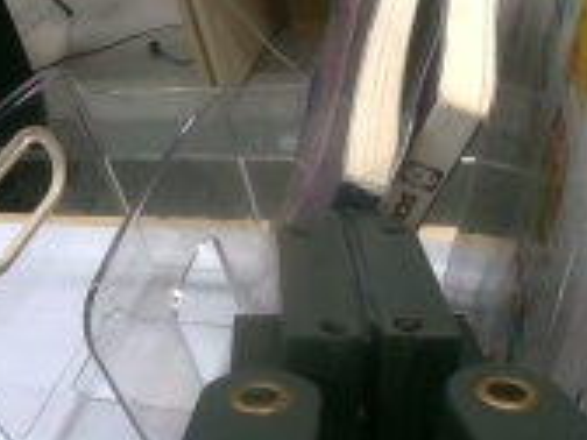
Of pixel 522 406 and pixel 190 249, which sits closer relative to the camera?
pixel 522 406

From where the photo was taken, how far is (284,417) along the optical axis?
0.068 m

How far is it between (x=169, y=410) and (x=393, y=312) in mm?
254

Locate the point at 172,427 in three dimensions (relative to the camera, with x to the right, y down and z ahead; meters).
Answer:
(-0.051, 0.088, 0.320)

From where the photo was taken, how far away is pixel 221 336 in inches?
15.67

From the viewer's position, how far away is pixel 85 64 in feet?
7.056

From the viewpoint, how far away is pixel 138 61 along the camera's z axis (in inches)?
82.32

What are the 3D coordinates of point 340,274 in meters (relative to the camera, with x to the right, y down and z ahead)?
(0.006, 0.007, 0.092)

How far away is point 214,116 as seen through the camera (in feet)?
1.159

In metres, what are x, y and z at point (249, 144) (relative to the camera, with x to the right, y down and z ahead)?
(-0.021, -0.036, 0.363)

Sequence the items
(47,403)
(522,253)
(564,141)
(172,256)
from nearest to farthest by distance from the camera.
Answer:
(564,141)
(522,253)
(172,256)
(47,403)

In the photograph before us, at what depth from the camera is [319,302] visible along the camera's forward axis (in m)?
0.086

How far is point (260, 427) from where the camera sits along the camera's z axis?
0.067 meters

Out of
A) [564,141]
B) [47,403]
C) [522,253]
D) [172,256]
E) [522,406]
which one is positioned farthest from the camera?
[47,403]

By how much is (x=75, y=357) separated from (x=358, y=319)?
1.066ft

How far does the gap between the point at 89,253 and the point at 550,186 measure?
1.250 ft

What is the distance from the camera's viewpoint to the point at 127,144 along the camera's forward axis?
383 millimetres

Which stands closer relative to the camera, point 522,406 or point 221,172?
point 522,406

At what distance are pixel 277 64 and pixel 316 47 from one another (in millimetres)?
104

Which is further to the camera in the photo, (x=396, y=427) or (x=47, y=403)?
(x=47, y=403)

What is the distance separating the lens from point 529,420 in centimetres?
6.8

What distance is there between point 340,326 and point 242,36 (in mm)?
1804
